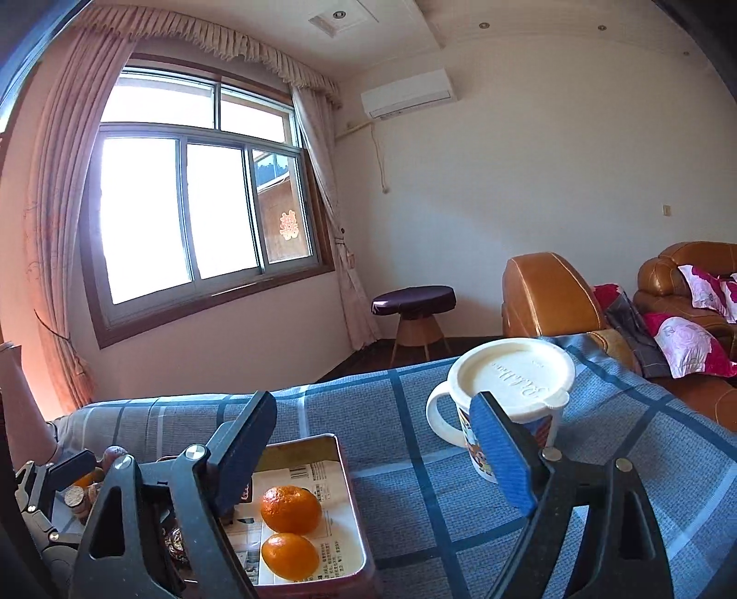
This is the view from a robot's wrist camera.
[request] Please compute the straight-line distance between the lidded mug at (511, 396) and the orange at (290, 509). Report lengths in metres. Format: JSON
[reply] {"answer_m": 0.18}
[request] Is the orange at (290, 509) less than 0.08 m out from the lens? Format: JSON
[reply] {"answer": false}
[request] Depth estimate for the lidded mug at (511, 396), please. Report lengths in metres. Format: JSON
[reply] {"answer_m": 0.17}
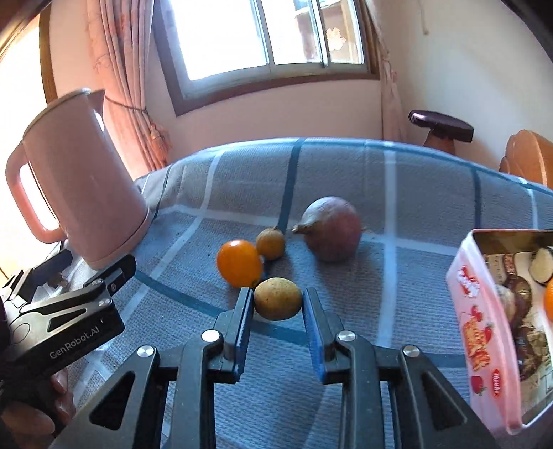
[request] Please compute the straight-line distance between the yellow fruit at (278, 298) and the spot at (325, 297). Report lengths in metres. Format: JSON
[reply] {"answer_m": 0.06}
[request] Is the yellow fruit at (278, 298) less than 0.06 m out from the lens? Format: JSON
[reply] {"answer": false}
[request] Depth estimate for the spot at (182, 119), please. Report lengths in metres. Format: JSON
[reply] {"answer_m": 0.86}
